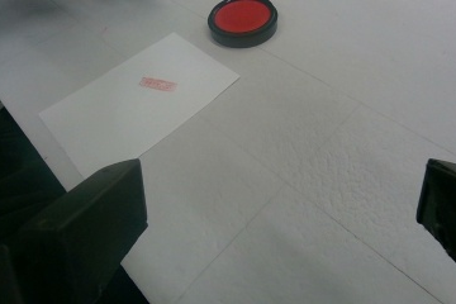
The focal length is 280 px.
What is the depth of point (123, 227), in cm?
7.6
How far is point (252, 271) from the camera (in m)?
0.160
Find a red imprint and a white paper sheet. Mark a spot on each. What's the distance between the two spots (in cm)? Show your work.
Red imprint: pixel (160, 85), depth ≈ 24.4 cm
White paper sheet: pixel (107, 123), depth ≈ 22.6 cm
Difference in the image plane ≈ 5.2 cm
Depth difference = 24.4 - 22.6 = 1.8 cm
Distance = √(difference in the image plane² + depth difference²) = √(5.2² + 1.8²) = 5.5 cm
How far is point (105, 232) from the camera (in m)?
0.068
